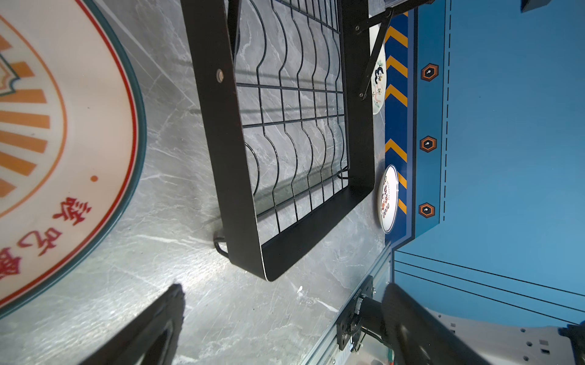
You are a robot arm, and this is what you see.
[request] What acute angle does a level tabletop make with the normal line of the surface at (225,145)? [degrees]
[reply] 1 degree
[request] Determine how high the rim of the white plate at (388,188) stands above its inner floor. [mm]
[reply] 13 mm
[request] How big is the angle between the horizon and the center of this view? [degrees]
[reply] 39 degrees
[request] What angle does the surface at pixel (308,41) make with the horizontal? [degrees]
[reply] 1 degree
